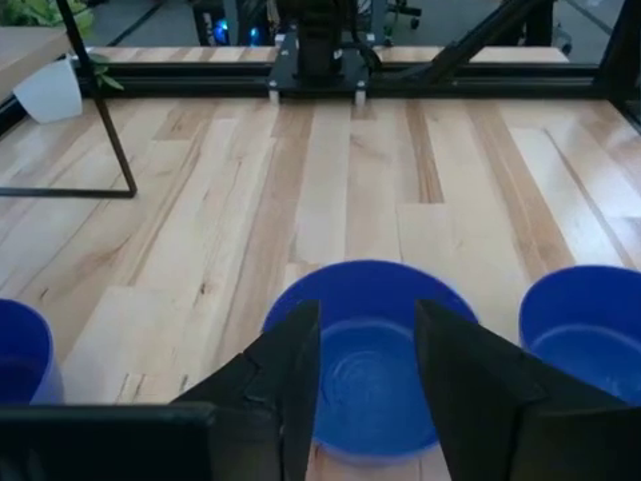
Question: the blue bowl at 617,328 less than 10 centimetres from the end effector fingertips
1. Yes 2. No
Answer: 2. No

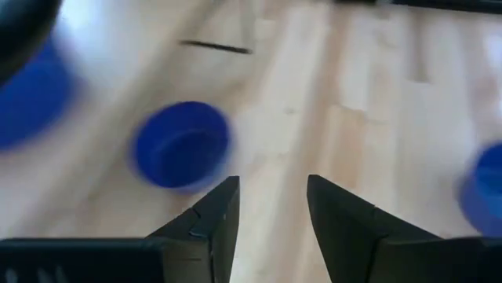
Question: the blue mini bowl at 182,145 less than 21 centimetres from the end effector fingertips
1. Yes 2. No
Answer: 2. No

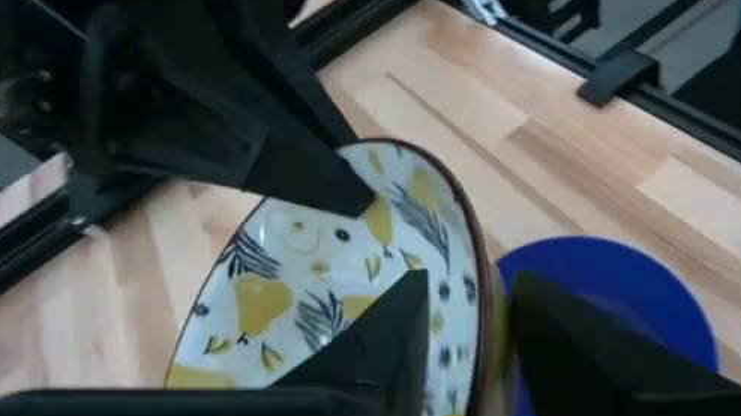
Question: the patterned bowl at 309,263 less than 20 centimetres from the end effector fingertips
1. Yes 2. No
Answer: 1. Yes

